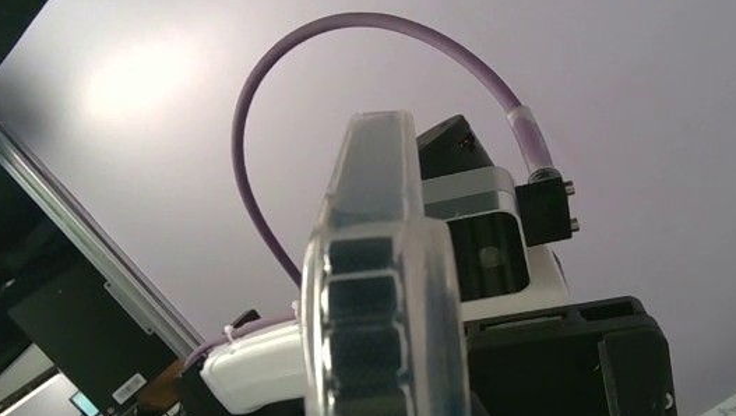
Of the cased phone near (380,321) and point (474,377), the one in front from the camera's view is the cased phone near (380,321).
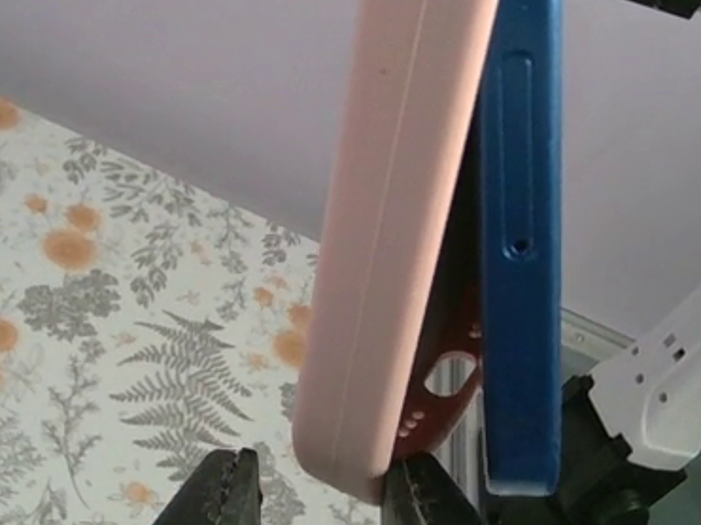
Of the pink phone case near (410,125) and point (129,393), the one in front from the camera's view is the pink phone case near (410,125).
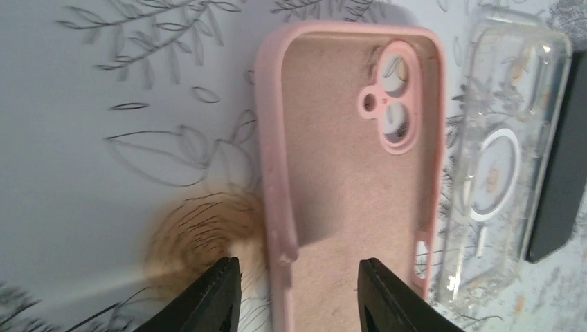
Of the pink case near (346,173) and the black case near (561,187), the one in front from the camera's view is the pink case.
